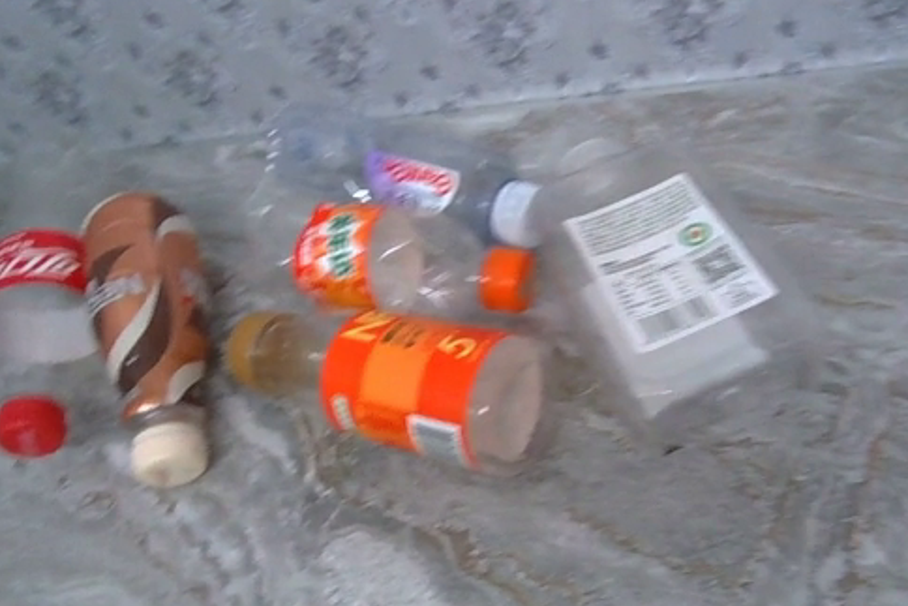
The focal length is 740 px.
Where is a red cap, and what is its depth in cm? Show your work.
Pixel: (30, 424)
Edges: (30, 396), (30, 456)
Apparent size = 456 - 396 = 60 px
True size: about 3.0 cm
Distance = focal length * true size / apparent size = 740 * 3.0 / 60 = 37.0 cm
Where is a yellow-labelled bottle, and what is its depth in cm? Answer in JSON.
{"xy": [451, 393], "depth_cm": 28.2}
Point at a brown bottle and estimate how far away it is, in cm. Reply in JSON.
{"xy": [147, 289], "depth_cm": 36.6}
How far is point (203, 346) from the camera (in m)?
0.381
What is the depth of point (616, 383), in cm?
33.3
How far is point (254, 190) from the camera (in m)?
0.486
